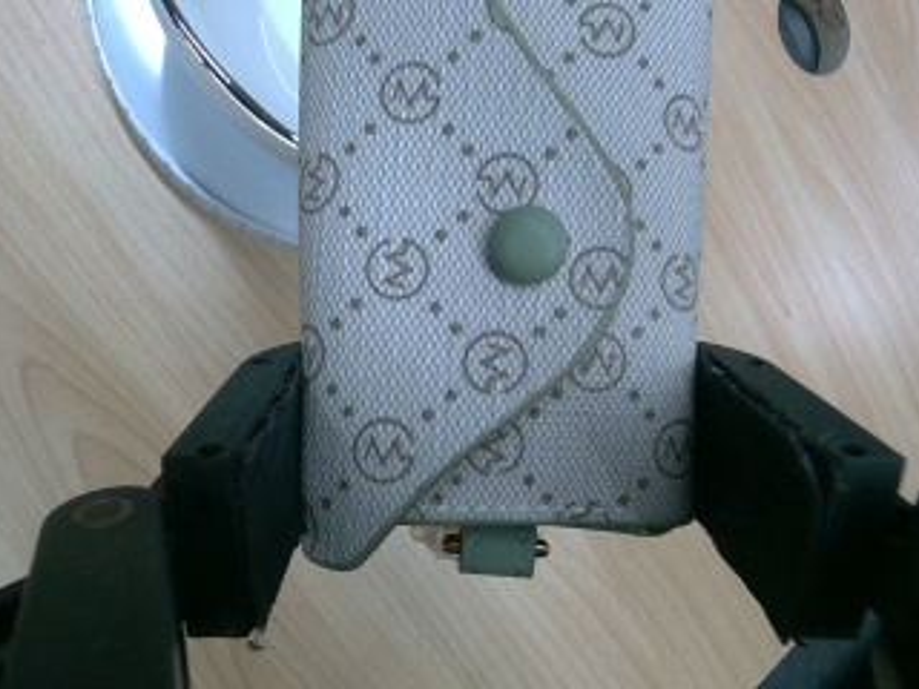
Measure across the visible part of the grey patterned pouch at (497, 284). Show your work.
Actual span ≈ 5.3 cm
Edges: (305, 284), (696, 284)
Apparent span = 696 − 305 = 391 px
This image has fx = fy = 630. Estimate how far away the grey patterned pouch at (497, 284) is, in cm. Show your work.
Distance from the camera = focal length × actual span ÷ apparent span = 630 × 5.3 ÷ 391 = 8.5 cm
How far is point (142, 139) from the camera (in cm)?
19.8
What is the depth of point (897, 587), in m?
0.065
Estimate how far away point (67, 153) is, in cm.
20.1
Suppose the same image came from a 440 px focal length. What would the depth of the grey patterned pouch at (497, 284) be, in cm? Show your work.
Distance from the camera = focal length × actual span ÷ apparent span = 440 × 5.3 ÷ 391 = 6.0 cm
